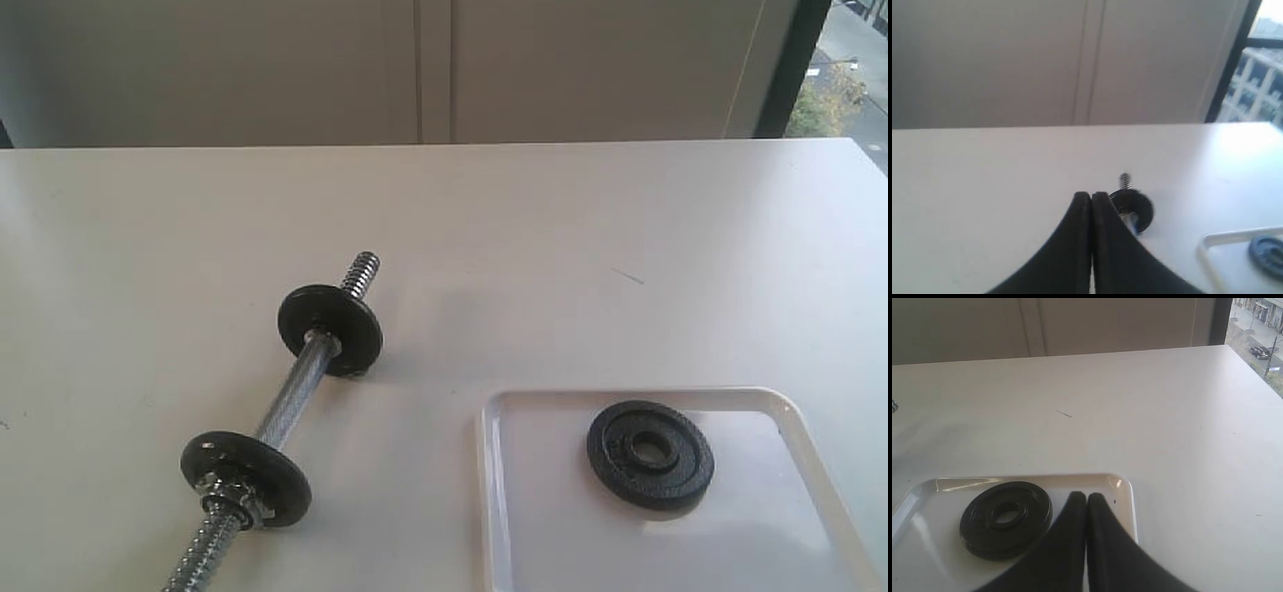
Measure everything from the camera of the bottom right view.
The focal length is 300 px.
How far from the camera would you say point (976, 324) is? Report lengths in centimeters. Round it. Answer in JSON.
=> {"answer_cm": 81}
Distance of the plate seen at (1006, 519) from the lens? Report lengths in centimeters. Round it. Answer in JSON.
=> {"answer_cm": 33}
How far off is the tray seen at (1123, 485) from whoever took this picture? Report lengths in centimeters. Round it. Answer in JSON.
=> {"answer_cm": 35}
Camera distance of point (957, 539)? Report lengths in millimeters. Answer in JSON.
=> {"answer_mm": 314}
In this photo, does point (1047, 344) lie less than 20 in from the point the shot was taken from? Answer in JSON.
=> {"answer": false}
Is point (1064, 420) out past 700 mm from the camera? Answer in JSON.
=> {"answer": false}
